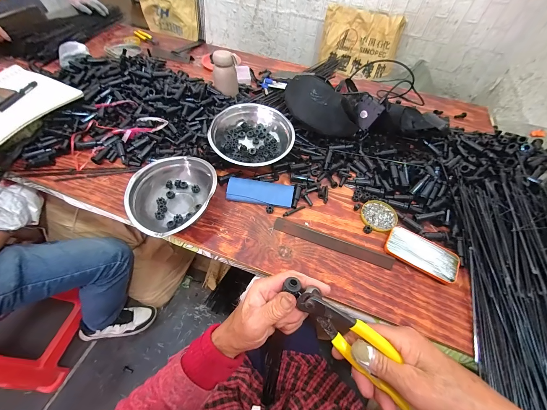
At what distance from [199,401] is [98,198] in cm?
50.3

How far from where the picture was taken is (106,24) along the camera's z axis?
1189 mm

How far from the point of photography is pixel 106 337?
1008 millimetres

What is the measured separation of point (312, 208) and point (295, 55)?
167.0 centimetres

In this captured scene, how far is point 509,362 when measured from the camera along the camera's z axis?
15.83 inches

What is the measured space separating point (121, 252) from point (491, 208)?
1061 mm

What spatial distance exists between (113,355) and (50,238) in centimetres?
57.5

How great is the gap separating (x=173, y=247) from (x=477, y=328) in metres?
0.97

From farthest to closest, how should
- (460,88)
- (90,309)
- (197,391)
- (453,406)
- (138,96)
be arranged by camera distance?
(460,88)
(90,309)
(138,96)
(197,391)
(453,406)

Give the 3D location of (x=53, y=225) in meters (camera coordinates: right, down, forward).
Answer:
(-0.737, 0.070, 0.785)

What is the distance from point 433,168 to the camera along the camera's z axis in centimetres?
62.7

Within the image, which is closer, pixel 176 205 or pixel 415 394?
pixel 415 394

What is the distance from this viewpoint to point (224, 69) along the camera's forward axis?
0.76 m

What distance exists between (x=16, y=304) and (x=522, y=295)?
47.17 inches

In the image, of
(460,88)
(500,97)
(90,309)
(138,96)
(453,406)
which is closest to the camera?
(453,406)

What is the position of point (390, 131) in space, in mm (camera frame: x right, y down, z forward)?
(371, -233, 742)

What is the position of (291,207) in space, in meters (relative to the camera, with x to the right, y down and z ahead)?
(0.043, 0.007, 0.572)

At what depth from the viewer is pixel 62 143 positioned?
65.0 cm

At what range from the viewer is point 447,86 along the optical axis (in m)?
1.58

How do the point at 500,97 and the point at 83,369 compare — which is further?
the point at 500,97

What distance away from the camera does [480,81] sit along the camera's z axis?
4.953 feet

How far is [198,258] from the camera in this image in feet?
4.19

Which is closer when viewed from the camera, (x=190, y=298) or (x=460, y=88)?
(x=190, y=298)
